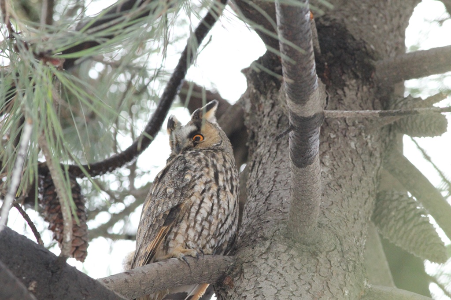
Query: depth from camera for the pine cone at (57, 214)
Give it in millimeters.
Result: 1066 millimeters
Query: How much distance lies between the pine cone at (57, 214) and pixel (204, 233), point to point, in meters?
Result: 0.225 meters
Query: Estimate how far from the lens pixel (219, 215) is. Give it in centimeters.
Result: 108.9 centimeters
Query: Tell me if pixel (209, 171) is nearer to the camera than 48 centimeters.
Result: no
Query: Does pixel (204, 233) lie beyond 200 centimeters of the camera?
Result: no
